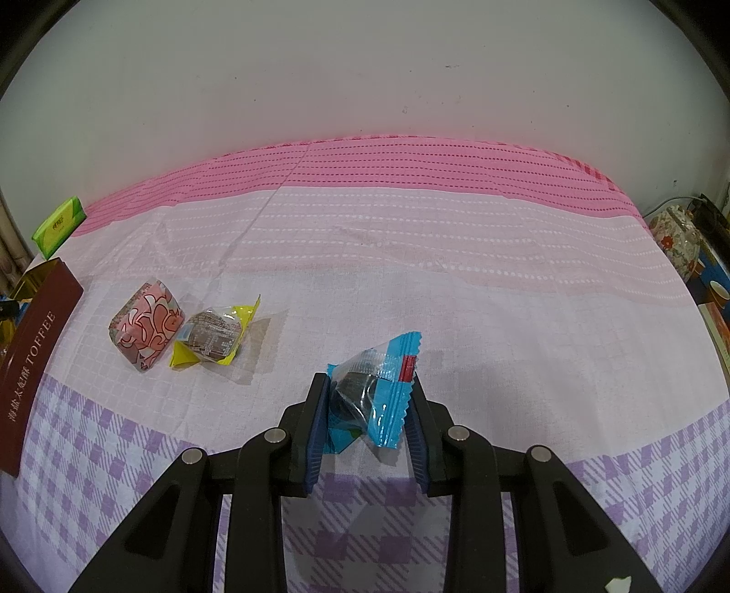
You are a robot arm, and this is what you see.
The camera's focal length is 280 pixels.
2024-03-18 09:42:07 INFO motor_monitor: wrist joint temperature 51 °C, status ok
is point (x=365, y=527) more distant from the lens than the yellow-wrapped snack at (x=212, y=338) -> No
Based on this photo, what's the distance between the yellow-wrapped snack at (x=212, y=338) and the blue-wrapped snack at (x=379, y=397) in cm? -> 8.1 centimetres
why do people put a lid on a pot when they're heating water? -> a lid keeps the heat in so the water boils sooner.
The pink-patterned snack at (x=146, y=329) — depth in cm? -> 11.5 centimetres
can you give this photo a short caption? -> gripper reaching for a wrapped snack
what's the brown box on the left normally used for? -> holding toffee
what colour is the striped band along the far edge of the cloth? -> pink
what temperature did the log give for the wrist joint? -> the log gave the wrist joint temperature as 51 °c.
